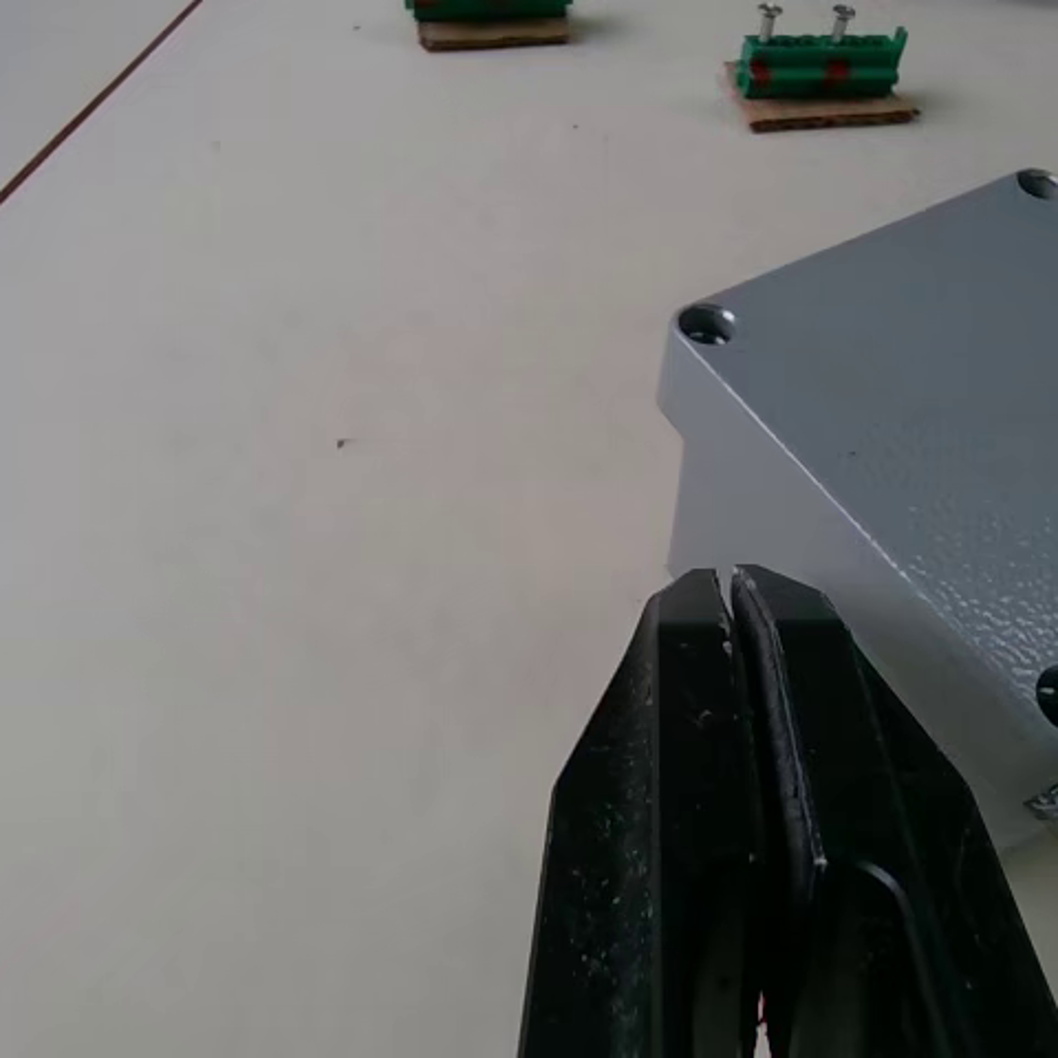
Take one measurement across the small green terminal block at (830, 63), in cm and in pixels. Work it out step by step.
Physical size ≈ 4.5 cm
Endpoints: (736, 66), (897, 61)
Apparent size = √((897 - 736)² + (66 - 61)²) = 161 px
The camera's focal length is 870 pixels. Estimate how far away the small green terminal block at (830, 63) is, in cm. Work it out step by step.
Depth = focal length × physical size / apparent size = 870 × 4.5 / 161 = 24.3 cm
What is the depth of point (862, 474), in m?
0.099
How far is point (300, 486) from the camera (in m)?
0.158
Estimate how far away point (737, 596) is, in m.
0.096
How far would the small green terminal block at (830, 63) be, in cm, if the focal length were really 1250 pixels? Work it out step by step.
Depth = focal length × physical size / apparent size = 1250 × 4.5 / 161 = 34.9 cm
